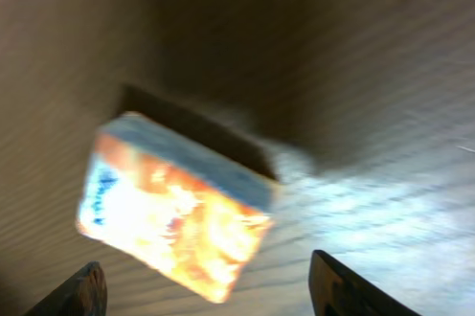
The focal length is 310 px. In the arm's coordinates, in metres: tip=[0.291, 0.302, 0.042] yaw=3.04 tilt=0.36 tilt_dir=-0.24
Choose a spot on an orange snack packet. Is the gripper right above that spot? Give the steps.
Orange snack packet: at (175, 206)
Spot straight below the gripper: (223, 238)
Gap right in the image ~ -0.019 m
Gap up in the image ~ 0.010 m
Image right, in the arm's axes = (cos(yaw), sin(yaw)) = (cos(3.04), sin(3.04)) = (-0.995, 0.101)
Image up, in the arm's axes = (-sin(yaw), cos(yaw)) = (-0.101, -0.995)
Move = gap right * image right + gap up * image up = -0.019 * (-0.995, 0.101) + 0.010 * (-0.101, -0.995) = (0.018, -0.012) m
Goal = tip + move = (0.291, 0.302) + (0.018, -0.012) = (0.309, 0.290) m
Length of the move = sqrt(0.018**2 + (-0.012)**2) = 0.022 m
Lined up (within 0.02 m)? 0.022 >= 0.02, so no
